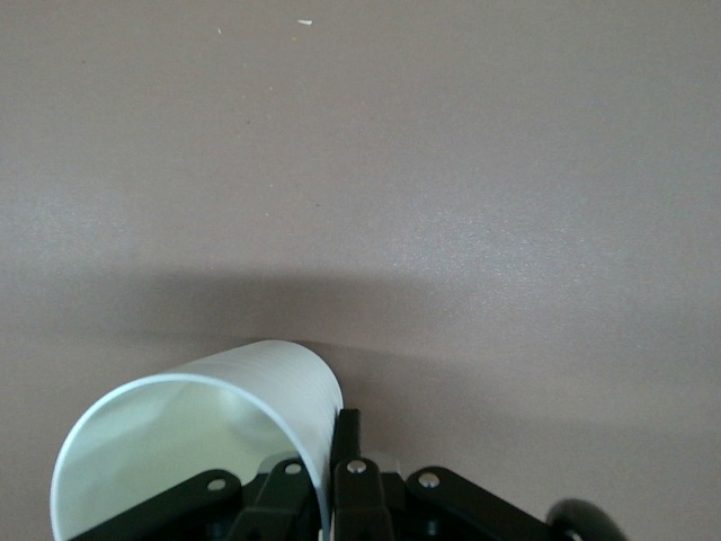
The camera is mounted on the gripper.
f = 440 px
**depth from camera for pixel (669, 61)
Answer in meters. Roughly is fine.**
0.18

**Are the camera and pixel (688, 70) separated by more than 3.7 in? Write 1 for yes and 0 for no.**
1

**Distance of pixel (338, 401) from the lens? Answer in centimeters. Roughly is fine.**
18

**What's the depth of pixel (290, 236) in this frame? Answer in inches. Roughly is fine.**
7

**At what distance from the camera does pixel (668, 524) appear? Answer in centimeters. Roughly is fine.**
18

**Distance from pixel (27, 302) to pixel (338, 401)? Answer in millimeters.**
148

